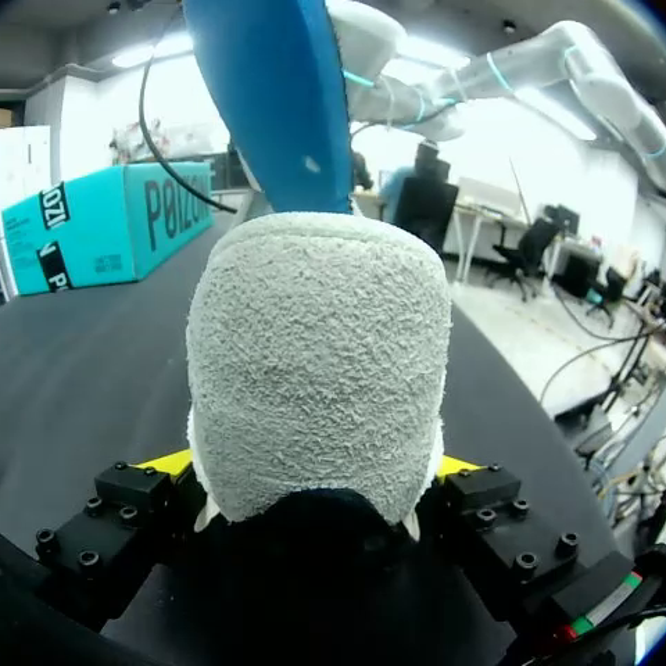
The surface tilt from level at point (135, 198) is 89 degrees.
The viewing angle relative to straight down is 60 degrees.
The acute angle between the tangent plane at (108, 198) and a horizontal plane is 88 degrees.
